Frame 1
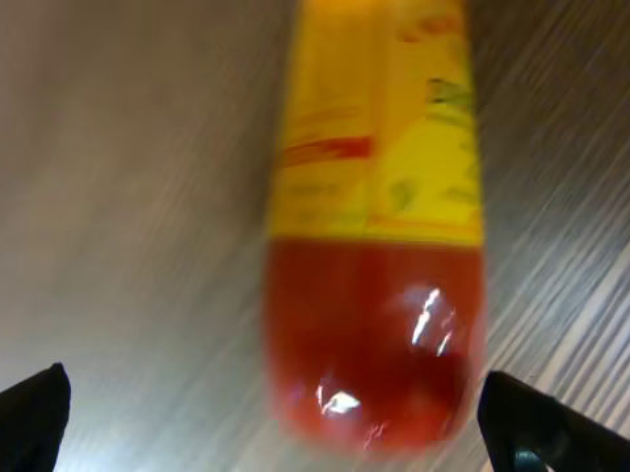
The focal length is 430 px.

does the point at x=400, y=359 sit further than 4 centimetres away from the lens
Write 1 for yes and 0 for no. 1
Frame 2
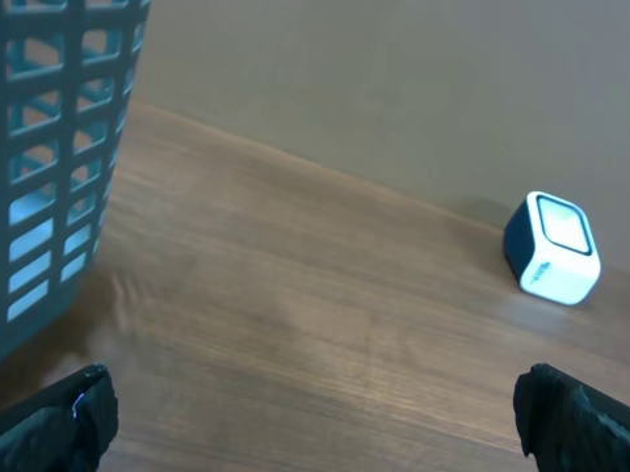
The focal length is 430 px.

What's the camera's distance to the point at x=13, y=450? 6.7 centimetres
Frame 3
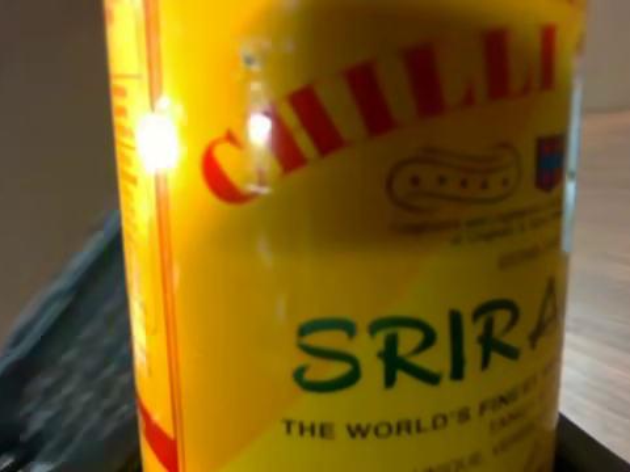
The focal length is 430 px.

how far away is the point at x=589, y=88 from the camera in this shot 40.1 centimetres
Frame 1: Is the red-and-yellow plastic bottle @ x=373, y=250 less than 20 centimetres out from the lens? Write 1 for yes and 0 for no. 1
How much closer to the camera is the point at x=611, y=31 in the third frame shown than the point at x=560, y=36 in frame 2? 15.7 centimetres
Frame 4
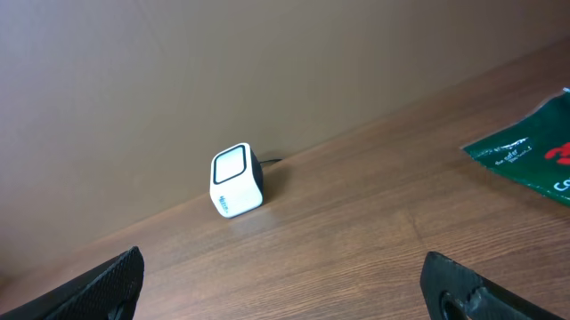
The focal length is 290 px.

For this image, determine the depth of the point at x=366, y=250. 32.7 centimetres
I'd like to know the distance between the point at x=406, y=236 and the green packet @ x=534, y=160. 15.4 centimetres
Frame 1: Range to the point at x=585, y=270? 15.7 centimetres
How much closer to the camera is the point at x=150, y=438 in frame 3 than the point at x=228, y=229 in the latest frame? 43.7 centimetres
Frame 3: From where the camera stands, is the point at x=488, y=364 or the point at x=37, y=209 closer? The point at x=488, y=364
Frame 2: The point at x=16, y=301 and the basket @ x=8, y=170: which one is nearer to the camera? The basket @ x=8, y=170
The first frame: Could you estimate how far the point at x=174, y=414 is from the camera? 15.3 centimetres
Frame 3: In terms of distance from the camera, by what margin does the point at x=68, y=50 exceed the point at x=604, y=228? 48.2 centimetres
